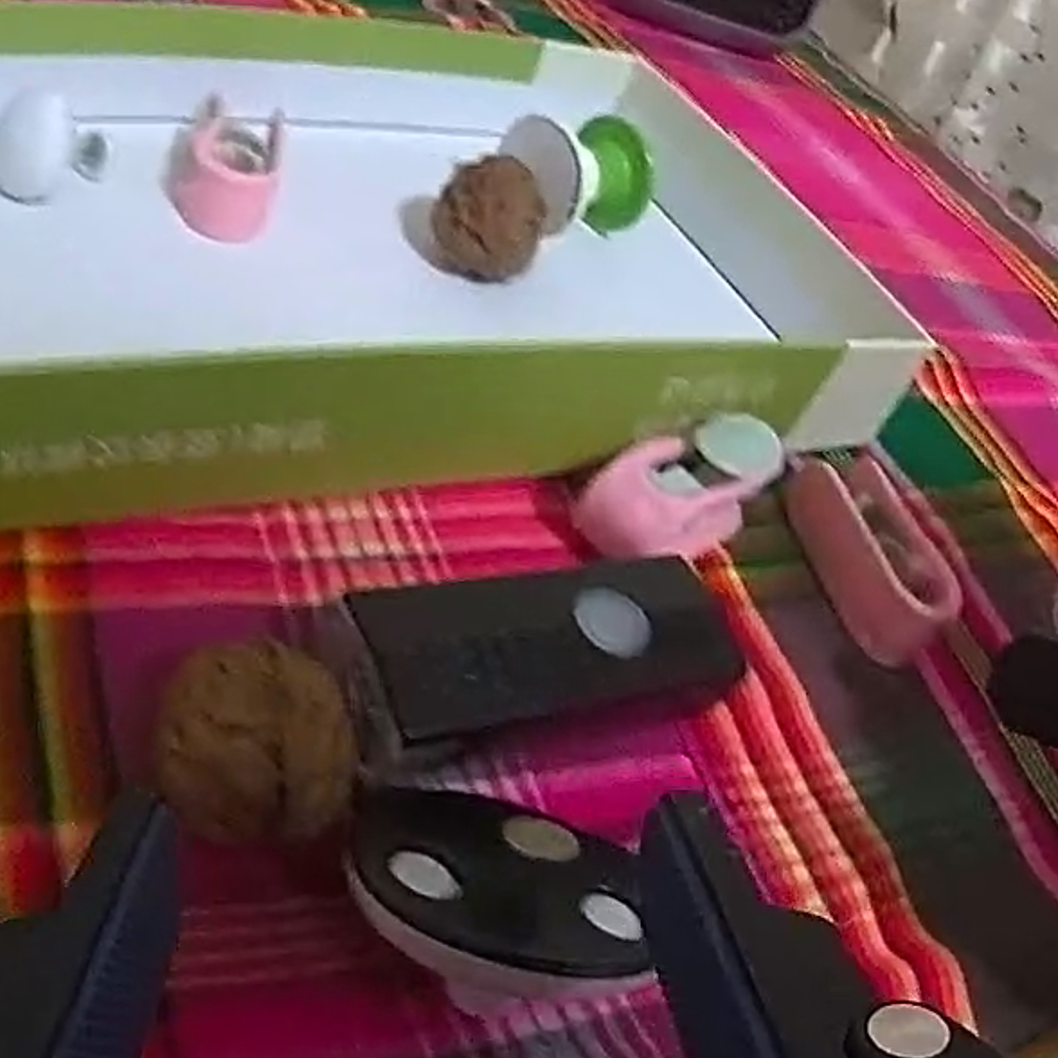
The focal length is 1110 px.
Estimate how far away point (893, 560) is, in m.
0.22
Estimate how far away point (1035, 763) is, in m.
0.21
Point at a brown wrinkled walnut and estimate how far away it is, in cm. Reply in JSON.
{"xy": [254, 753], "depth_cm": 14.3}
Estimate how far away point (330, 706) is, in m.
0.15
